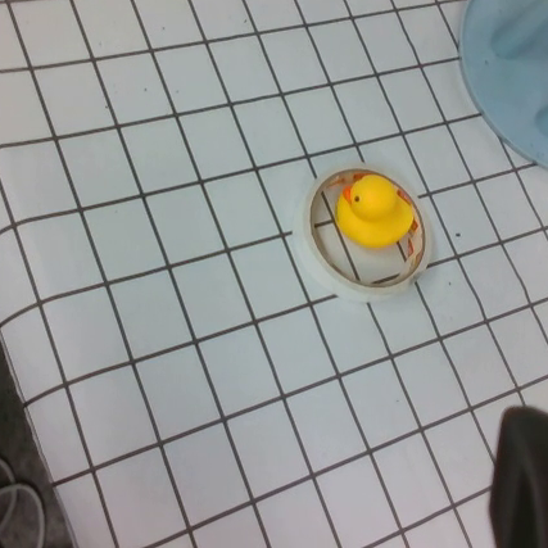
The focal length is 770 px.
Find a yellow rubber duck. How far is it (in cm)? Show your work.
Position in the image: (374, 214)
Endpoints: (345, 186), (398, 239)
Size in pixels = sqrt((398 - 345)^2 + (239 - 186)^2) = 75 px
Real size: about 4.7 cm
Distance from the camera = focal length * real size / size in pixels = 770 * 4.7 / 75 = 48.3 cm
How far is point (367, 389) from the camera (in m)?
0.47
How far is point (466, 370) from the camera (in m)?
0.50
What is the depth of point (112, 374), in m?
0.43
